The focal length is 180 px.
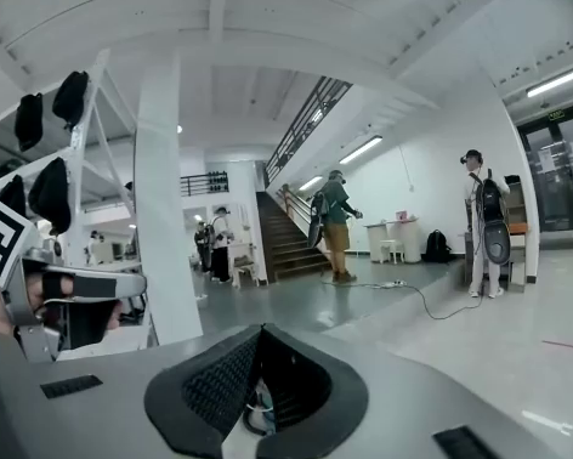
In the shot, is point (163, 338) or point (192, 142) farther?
point (192, 142)

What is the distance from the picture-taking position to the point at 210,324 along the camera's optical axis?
1.529 meters

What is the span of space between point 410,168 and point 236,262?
356.3cm

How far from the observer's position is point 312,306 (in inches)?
69.65

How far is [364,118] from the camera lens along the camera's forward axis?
260.6 centimetres

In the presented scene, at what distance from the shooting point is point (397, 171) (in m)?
3.296

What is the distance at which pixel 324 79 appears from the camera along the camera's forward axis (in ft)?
9.925

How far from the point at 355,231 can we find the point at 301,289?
2809mm

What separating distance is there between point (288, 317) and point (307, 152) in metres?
3.462

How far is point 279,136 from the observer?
23.592ft

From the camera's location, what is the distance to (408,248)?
2888 mm

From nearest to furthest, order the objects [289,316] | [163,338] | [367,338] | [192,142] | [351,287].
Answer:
[163,338] → [367,338] → [289,316] → [351,287] → [192,142]

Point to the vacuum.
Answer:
(260, 404)

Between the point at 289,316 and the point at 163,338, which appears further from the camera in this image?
the point at 289,316

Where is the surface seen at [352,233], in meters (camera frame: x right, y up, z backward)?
(1.721, -0.103, -4.703)

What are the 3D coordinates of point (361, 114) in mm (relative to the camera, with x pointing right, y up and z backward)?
(1151, 1716, -2469)

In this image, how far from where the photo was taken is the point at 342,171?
4.761 meters

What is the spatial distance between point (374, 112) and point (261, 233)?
261.9 cm
